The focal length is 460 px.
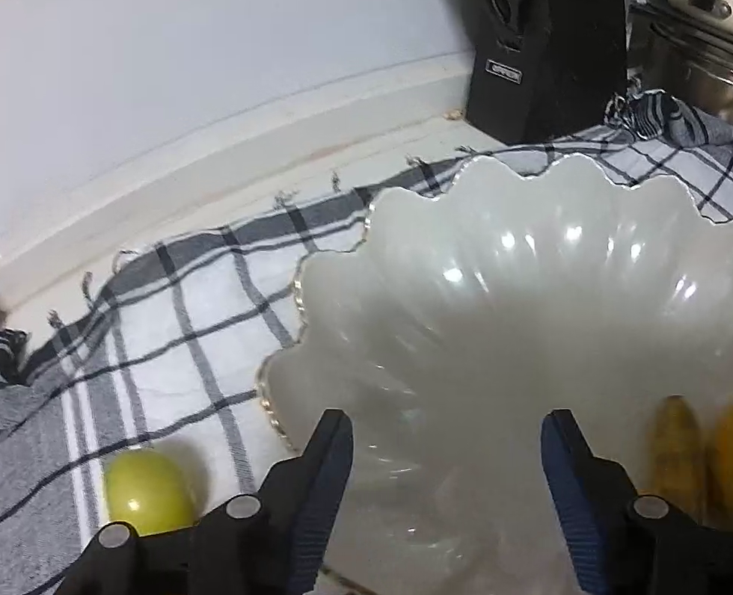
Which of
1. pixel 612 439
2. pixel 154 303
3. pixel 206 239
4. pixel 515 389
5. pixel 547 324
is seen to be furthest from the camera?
pixel 206 239

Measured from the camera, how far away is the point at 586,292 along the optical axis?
0.255 metres

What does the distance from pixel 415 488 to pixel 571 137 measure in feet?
1.184

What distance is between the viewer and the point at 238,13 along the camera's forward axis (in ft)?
1.009

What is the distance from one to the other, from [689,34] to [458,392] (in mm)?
456

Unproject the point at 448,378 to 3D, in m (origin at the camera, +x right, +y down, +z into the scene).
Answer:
(0.042, 0.043, 0.236)

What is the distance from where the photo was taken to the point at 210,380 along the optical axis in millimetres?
262

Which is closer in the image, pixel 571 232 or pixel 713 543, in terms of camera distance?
pixel 713 543

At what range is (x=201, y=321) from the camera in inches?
11.55

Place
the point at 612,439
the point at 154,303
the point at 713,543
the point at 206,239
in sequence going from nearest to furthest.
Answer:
the point at 713,543
the point at 612,439
the point at 154,303
the point at 206,239

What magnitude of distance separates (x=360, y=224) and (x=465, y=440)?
18.3cm

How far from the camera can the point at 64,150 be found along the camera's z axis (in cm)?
30.5

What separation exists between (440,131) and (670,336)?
29.2 cm

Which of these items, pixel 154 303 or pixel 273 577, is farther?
pixel 154 303

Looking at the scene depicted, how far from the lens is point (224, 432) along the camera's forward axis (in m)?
0.238

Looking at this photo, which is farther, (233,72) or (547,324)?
(233,72)

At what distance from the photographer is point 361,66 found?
1.285ft

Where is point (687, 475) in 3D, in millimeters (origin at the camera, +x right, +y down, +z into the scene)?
(135, 78, 151)

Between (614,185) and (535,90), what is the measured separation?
0.147 metres

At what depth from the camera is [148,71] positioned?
0.304m

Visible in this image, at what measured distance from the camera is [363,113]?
40.9 cm

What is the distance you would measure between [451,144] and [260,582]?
15.83 inches

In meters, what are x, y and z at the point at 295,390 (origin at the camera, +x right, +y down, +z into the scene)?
(-0.029, 0.036, 0.179)
